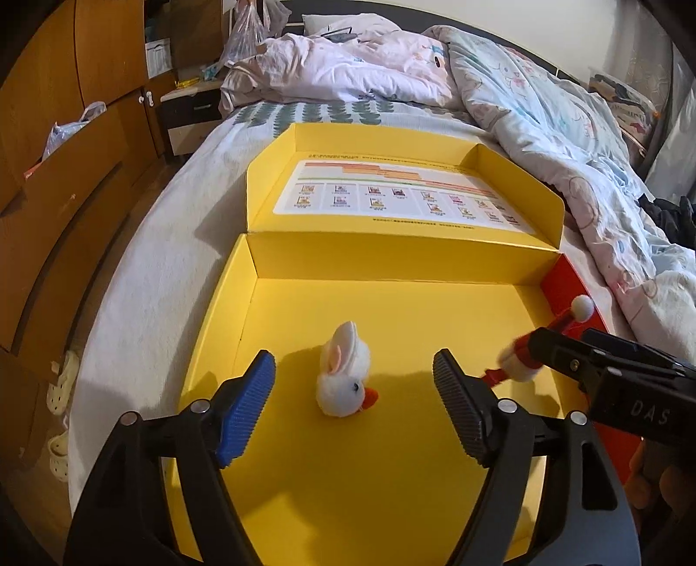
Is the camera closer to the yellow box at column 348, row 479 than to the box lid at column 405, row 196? Yep
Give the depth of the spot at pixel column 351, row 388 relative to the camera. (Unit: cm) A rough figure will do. About 14 cm
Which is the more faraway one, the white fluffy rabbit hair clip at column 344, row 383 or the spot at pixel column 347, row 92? The spot at pixel column 347, row 92
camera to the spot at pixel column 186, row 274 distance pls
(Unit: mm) About 228 mm
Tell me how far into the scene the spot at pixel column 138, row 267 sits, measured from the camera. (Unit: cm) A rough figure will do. About 24 cm
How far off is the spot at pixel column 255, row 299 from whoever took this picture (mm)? About 232 mm
